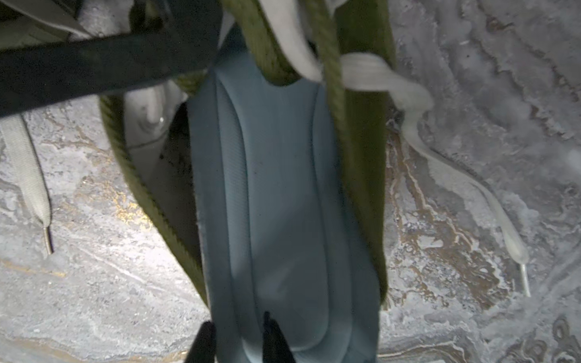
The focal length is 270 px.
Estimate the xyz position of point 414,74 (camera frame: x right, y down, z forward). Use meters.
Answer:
(0.067, -0.055, 0.164)

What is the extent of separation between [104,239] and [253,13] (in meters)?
0.152

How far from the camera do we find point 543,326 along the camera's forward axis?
8.45 inches

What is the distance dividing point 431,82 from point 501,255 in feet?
0.376

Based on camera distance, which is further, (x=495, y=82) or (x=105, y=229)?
(x=495, y=82)

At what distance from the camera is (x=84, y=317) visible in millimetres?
156

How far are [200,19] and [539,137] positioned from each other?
0.205 metres

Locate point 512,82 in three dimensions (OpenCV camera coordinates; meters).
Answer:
(0.121, -0.051, 0.176)

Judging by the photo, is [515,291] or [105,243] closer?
[105,243]

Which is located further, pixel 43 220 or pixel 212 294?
pixel 43 220

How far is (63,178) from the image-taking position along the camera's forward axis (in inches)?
5.44

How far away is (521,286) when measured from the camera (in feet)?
0.673

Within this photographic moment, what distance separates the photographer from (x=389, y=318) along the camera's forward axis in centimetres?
19.4

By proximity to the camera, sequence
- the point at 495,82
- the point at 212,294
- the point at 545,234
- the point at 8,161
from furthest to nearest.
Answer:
the point at 545,234 → the point at 495,82 → the point at 8,161 → the point at 212,294

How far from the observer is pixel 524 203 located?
193 mm

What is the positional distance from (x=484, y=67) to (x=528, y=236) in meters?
0.104

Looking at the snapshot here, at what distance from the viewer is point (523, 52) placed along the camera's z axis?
17.4 cm

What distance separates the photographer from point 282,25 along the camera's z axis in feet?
0.241

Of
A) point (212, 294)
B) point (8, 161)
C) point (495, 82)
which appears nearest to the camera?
point (212, 294)

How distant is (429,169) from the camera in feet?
0.581

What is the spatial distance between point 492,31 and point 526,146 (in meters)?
0.066

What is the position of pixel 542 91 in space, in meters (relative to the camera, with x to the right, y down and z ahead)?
(0.139, -0.047, 0.181)

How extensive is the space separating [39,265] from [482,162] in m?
0.280
